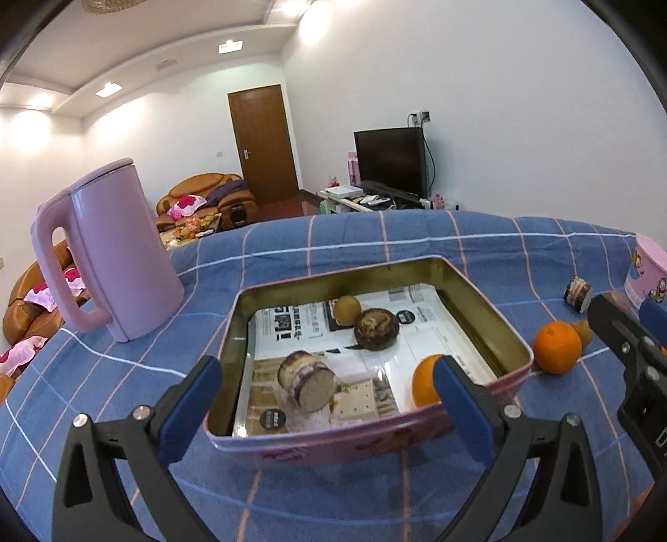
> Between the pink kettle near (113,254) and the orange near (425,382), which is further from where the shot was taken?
pink kettle
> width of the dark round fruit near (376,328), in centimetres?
4
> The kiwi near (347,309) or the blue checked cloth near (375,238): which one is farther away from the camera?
blue checked cloth
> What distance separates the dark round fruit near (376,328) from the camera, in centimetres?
20
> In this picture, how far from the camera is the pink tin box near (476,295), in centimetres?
18
